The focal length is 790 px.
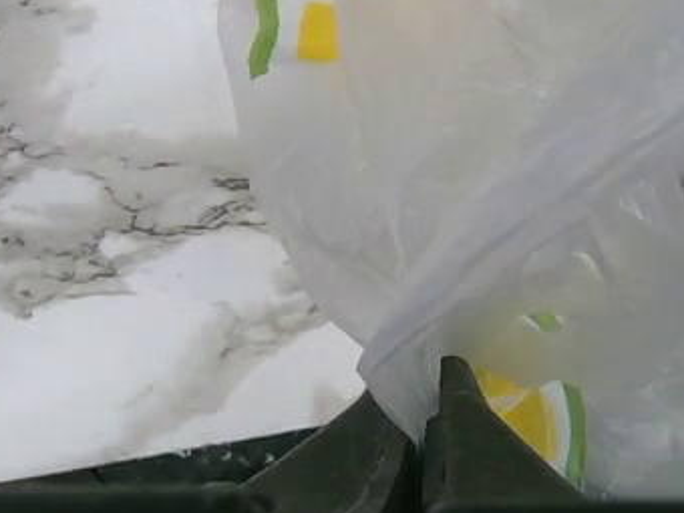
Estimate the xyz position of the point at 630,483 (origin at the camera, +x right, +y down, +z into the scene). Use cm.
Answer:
(11.0, 8.7, 28.7)

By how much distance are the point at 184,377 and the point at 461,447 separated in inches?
9.33

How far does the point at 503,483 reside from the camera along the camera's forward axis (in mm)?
80

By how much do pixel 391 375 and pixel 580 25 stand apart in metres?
0.166

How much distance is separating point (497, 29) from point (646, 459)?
0.552 ft

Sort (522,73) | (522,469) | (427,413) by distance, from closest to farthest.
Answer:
(522,469), (427,413), (522,73)

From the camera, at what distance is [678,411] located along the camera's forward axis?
0.280 meters

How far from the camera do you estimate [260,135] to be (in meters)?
0.266

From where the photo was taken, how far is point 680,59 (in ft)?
0.786

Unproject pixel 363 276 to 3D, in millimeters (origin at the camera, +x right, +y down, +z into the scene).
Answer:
(8, 7, 265)

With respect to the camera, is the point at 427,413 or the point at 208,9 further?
the point at 208,9

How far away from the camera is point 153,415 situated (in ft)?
1.070

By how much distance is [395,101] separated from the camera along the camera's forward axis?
0.251m

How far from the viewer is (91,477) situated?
1.133 feet

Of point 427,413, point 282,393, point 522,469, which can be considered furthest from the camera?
point 282,393

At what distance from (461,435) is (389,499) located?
0.020 m

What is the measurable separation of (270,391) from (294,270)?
53mm

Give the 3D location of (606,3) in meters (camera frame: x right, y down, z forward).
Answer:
(0.083, -0.080, 0.238)

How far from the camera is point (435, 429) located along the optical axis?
0.326 feet

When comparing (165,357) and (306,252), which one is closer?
(306,252)

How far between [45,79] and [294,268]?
0.338 feet

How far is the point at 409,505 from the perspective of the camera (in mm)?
75
